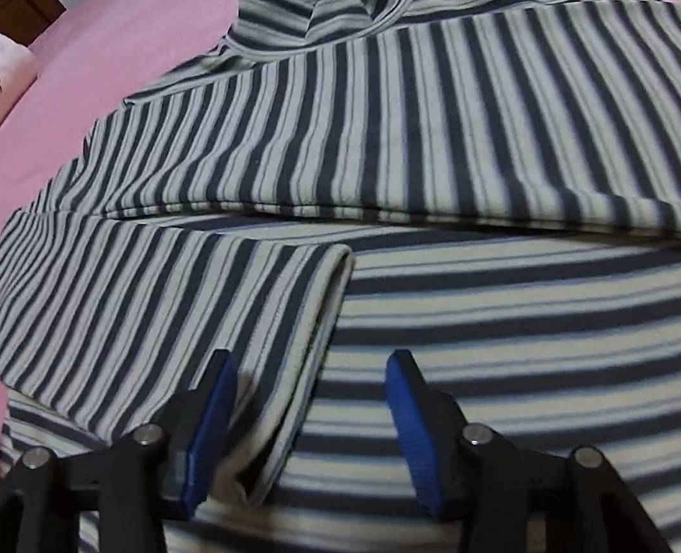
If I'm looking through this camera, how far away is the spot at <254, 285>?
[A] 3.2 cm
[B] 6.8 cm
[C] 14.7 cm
C

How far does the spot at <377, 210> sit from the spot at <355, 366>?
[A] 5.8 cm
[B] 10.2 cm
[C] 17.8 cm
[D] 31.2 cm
A

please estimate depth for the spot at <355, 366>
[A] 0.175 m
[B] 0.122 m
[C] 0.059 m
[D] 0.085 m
B

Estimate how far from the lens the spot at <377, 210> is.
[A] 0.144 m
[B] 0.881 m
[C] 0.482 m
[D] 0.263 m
A

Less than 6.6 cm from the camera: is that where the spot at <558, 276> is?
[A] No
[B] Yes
A

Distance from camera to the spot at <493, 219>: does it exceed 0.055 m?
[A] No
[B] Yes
B

